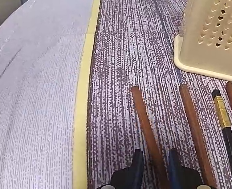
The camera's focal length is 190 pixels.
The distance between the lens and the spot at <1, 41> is 21.8cm.
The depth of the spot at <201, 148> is 12.9cm.
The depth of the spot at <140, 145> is 13.4cm.
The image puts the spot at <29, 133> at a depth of 14.1cm.
